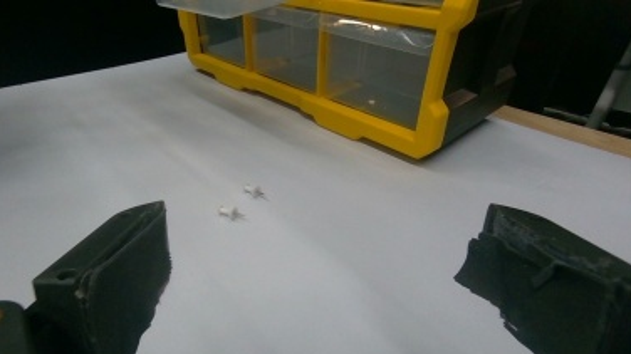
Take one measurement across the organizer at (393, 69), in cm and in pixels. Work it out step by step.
True span ≈ 34.7 cm
Edges: (215, 78), (512, 78)
Span in pixels = 512 - 215 = 297 px
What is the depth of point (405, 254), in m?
0.23
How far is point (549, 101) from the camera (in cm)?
152.3
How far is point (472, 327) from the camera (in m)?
0.19
